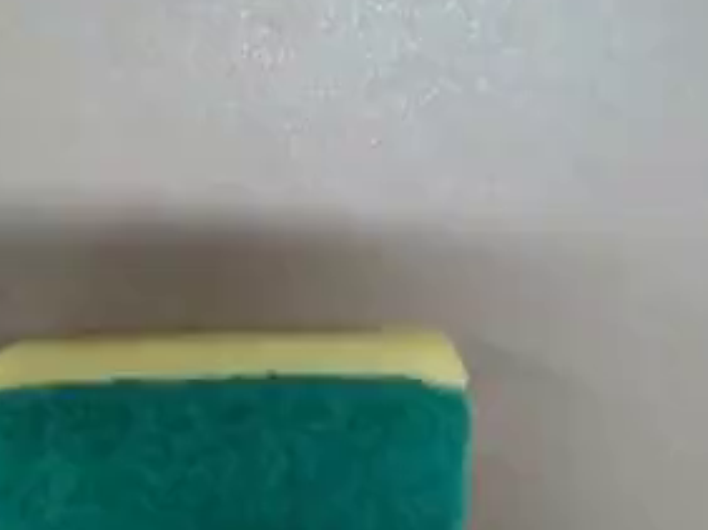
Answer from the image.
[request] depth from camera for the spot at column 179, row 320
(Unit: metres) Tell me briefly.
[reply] Somewhere near 0.149m.
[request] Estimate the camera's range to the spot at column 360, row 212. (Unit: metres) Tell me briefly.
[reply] Roughly 0.150m from the viewpoint.
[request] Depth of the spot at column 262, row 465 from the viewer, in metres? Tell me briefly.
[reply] Looks like 0.122m.
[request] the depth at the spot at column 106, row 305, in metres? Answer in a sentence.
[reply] It's roughly 0.148m from the lens.
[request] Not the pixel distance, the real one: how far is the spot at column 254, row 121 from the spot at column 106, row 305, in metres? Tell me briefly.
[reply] Just about 0.036m.
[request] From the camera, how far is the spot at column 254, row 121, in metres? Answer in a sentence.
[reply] It's roughly 0.148m from the lens.
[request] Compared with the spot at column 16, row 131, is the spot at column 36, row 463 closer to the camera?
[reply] yes
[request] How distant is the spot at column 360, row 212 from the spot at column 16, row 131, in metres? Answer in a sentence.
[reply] That's roughly 0.053m.
